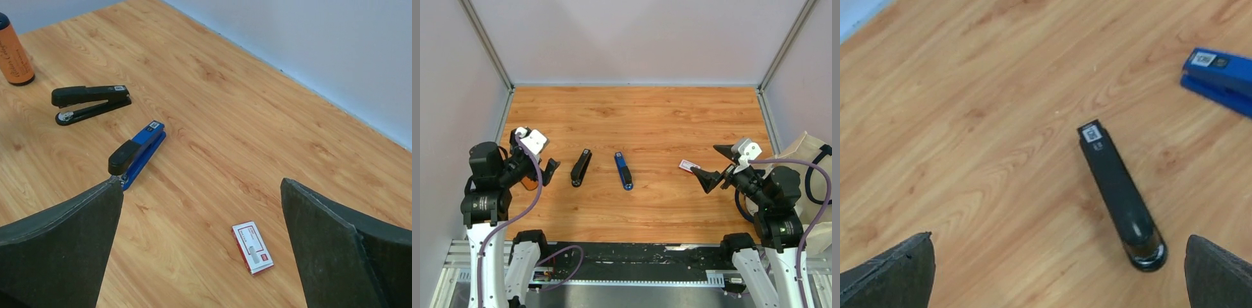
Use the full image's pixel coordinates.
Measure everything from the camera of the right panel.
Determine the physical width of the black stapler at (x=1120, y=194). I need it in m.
approximately 0.030 metres
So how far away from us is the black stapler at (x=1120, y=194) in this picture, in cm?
approximately 36.9 centimetres
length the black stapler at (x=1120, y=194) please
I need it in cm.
approximately 15.2 centimetres
